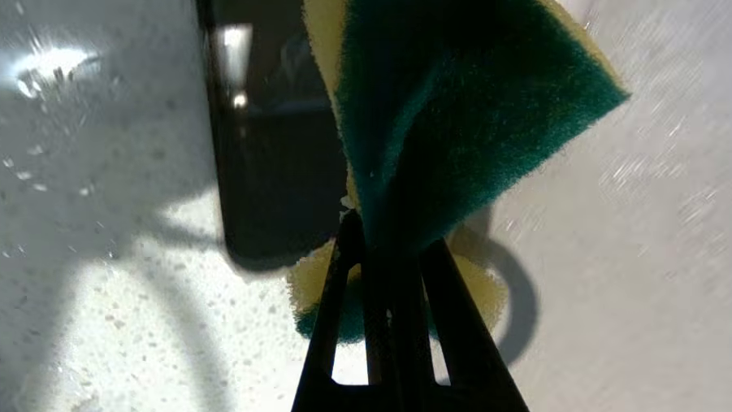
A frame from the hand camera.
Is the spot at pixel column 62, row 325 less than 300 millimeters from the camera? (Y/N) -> Y.
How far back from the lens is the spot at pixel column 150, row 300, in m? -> It's about 0.22 meters away.
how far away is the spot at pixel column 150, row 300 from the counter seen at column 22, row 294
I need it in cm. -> My estimate is 5 centimeters.
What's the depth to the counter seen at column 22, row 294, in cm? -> Roughly 20 centimeters.
